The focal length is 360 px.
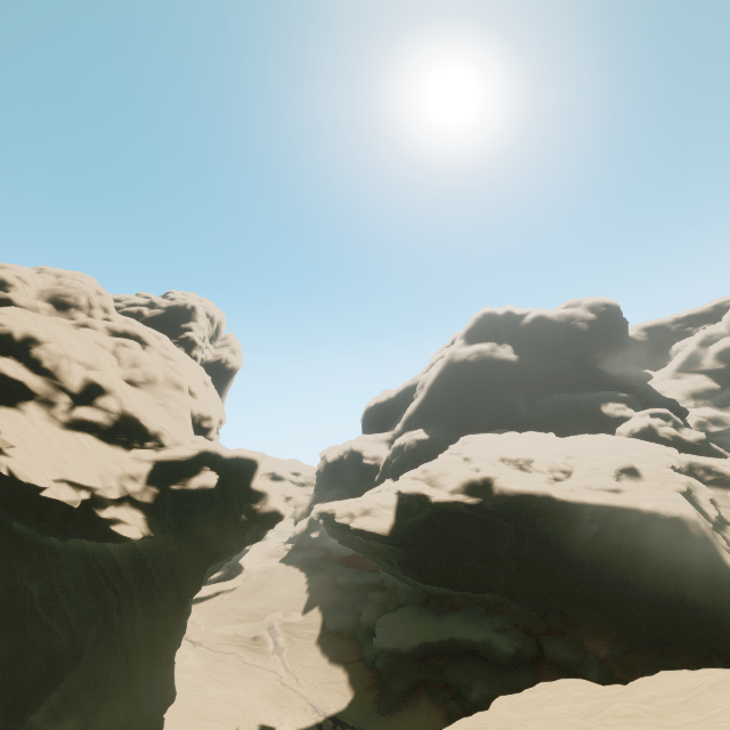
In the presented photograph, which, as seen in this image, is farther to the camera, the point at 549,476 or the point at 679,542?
the point at 549,476

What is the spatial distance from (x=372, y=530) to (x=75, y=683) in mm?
21027

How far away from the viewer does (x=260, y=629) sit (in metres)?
43.9

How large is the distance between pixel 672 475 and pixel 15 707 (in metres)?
43.8

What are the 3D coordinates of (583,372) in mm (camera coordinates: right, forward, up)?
(41591, 69500, -1412)

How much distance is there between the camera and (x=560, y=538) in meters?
28.5

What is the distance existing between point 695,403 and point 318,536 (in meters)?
77.7

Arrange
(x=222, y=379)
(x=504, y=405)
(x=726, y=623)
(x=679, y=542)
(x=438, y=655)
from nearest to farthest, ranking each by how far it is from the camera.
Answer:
(x=726, y=623) → (x=679, y=542) → (x=438, y=655) → (x=504, y=405) → (x=222, y=379)

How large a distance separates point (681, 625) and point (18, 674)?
34.9 metres

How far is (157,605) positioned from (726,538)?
128ft

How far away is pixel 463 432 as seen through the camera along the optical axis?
208ft

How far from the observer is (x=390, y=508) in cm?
3591

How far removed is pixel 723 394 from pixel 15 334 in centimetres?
10965

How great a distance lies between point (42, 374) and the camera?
84.3 ft

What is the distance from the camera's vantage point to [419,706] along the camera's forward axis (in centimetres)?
3086

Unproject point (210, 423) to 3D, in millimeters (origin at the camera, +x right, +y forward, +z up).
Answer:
(-15482, 36562, -5884)

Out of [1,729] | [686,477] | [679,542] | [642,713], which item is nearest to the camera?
[642,713]

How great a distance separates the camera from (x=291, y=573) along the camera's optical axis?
56.3 metres

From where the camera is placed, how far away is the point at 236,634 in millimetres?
43344

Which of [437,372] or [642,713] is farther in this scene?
[437,372]

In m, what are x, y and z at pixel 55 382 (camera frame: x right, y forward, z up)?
(-21.87, 25.78, -1.25)

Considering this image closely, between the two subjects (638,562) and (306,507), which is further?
(306,507)

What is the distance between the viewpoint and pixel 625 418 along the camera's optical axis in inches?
2071
